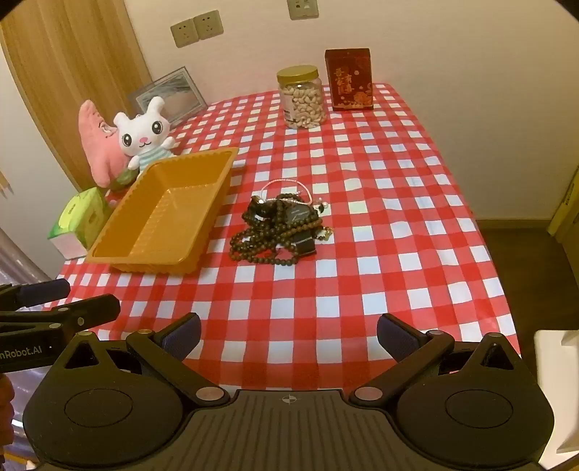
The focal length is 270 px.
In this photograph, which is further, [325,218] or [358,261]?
[325,218]

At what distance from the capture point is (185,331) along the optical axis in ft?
0.341

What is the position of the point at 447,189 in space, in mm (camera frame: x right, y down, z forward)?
(275, -105, 402)

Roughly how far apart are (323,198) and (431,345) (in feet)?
1.253

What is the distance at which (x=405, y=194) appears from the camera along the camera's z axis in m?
0.413

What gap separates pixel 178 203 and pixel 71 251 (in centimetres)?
27.1

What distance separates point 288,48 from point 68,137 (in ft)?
2.272

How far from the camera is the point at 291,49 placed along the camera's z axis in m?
0.691

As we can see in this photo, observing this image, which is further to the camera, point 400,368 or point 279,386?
point 279,386

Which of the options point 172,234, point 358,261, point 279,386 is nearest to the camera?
point 279,386

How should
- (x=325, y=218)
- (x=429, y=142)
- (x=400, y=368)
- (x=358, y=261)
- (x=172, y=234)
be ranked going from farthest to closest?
(x=429, y=142), (x=172, y=234), (x=325, y=218), (x=358, y=261), (x=400, y=368)

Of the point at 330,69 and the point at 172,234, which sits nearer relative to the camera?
the point at 172,234

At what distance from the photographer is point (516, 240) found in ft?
3.801

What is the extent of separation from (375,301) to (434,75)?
862mm

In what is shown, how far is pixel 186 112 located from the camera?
30.40 inches

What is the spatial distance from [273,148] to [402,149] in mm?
277

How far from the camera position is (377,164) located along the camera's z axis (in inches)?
18.68

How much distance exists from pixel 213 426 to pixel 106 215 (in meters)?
0.634

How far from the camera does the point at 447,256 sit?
325mm

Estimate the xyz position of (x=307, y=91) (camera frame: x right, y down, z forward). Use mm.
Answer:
(44, -354, 528)

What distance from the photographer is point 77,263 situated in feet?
1.493

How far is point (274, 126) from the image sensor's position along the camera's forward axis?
637 millimetres

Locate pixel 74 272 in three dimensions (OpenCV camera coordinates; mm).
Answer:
(-454, 46, 441)
